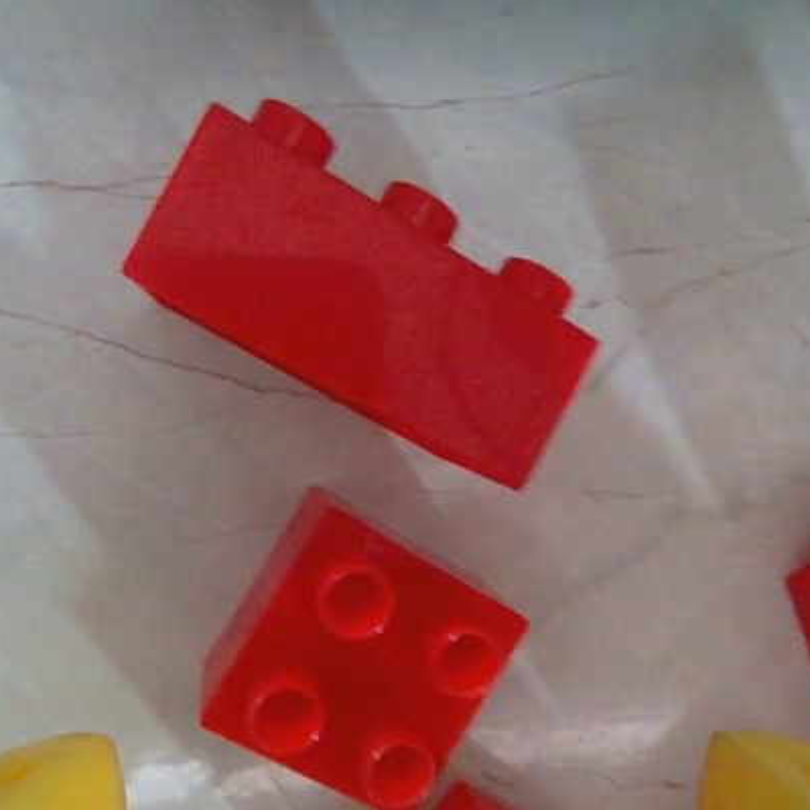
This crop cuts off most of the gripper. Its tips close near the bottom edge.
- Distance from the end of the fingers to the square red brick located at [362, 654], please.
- Estimated at 15 mm.
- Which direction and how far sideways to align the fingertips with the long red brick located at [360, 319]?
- Should be 5 mm to the left.
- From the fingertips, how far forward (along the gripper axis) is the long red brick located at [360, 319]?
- Approximately 13 mm.
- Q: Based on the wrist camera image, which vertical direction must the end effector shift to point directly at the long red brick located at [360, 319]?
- Move up in the image.
